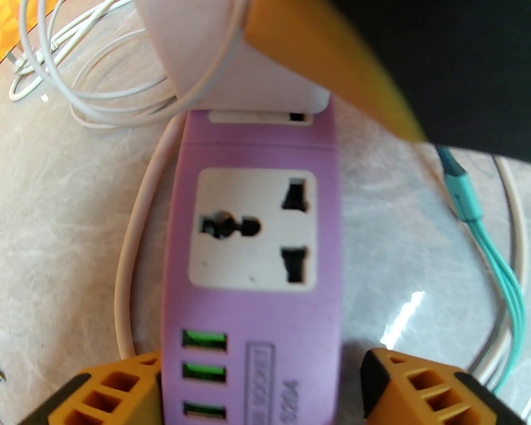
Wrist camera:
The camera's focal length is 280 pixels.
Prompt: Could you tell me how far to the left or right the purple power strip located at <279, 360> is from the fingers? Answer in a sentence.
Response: The lateral move that lines the hand up with the purple power strip located at <279, 360> is 0.8 cm to the right.

